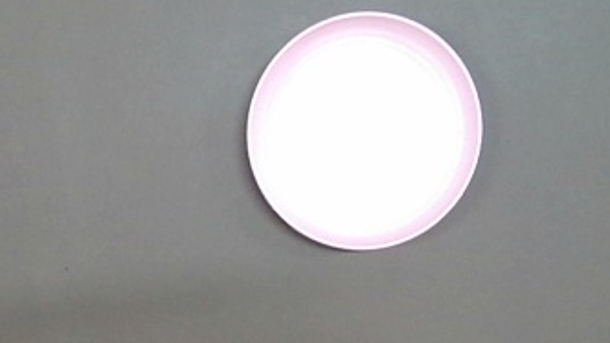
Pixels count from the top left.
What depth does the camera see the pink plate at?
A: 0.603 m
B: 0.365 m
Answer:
A
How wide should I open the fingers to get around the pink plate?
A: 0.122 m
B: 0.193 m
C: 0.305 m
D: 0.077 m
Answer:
B
